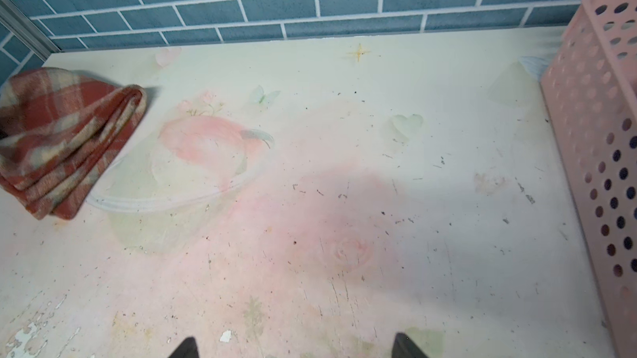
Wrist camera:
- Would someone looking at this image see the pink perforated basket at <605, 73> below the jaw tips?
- no
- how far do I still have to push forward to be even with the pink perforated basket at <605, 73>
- 16.8 cm
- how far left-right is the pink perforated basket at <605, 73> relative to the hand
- 25.5 cm to the right
